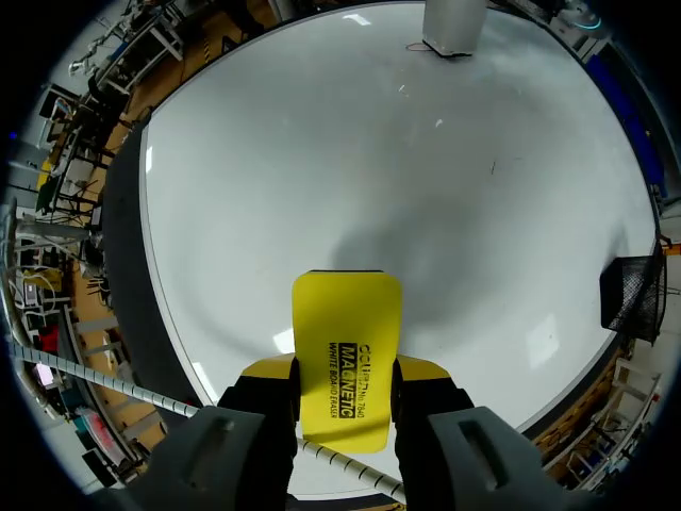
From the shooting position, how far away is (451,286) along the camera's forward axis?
14.8 centimetres

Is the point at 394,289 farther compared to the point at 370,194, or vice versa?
the point at 370,194

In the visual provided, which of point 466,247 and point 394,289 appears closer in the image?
point 394,289

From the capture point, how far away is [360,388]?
0.092 meters

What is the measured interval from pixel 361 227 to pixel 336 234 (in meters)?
0.018

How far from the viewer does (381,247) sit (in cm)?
15.4

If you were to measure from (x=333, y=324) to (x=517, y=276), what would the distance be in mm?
152

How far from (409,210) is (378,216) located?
0.90 inches

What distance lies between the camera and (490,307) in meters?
0.144

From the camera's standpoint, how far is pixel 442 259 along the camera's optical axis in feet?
0.489

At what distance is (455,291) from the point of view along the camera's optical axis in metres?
0.147

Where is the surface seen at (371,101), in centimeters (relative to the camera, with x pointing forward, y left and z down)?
(15.8, -2.2, -13.7)

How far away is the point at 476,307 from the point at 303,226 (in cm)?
14.2

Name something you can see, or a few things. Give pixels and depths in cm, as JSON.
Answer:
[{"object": "eraser", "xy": [348, 352], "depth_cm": 9.2}]

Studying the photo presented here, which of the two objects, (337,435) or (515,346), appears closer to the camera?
(337,435)

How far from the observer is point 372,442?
3.55 inches

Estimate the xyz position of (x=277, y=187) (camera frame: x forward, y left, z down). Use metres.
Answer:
(0.163, 0.054, -0.057)

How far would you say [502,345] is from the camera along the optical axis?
141 mm
